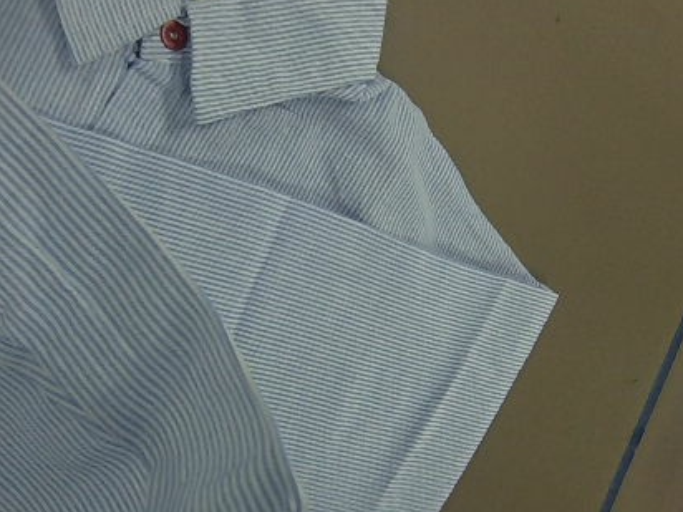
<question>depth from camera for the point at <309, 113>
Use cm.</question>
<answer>37.8 centimeters</answer>
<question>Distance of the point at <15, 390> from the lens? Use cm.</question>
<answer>22.9 centimeters</answer>
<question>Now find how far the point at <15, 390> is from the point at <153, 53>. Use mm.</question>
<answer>162 millimeters</answer>
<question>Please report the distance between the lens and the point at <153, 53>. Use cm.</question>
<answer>32.7 centimeters</answer>
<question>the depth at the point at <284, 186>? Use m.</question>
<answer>0.374 meters</answer>
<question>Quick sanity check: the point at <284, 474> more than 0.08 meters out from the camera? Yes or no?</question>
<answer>Yes</answer>
